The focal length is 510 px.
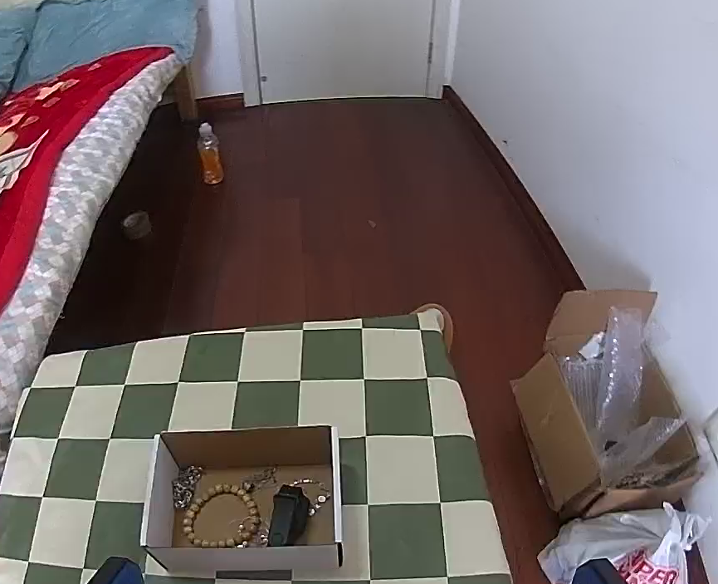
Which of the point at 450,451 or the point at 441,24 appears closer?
the point at 450,451

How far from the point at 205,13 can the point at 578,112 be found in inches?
62.64

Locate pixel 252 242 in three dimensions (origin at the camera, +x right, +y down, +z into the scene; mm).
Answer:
(-310, -151, 1494)

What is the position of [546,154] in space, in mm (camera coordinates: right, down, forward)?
(552, -438, 1442)

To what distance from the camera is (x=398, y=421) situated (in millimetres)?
547

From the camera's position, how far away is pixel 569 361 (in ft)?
3.230

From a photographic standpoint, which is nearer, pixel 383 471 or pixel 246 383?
pixel 383 471

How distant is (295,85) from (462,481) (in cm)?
215.4

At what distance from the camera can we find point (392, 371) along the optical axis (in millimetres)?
598

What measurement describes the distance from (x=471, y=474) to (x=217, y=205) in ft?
4.534

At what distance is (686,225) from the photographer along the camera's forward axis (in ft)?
2.768

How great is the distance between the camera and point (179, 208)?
1649mm

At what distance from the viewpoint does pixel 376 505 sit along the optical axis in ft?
1.552

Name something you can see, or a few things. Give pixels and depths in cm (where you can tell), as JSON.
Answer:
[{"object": "open carton", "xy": [602, 409], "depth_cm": 92.8}, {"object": "plastic bag", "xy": [635, 565], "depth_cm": 61.9}, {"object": "small white cardboard box", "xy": [244, 558], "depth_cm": 39.4}, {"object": "wooden bead bracelet", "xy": [221, 512]}]

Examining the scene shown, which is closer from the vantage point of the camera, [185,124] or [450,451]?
[450,451]

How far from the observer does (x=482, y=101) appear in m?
1.935

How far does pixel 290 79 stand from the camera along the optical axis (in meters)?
2.235

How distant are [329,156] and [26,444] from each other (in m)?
1.566
